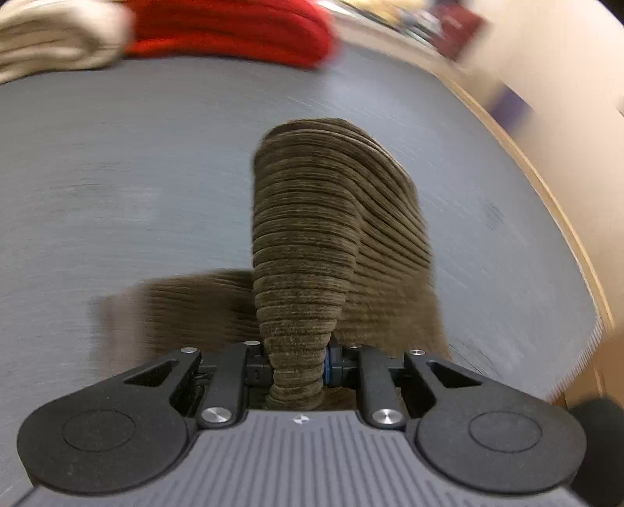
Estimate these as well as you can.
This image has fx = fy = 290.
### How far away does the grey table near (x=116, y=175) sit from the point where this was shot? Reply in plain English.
It's about 0.329 m away.

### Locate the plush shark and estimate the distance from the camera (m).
I can't spot any plush shark.

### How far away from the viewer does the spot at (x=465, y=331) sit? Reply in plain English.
0.372 m, roughly.

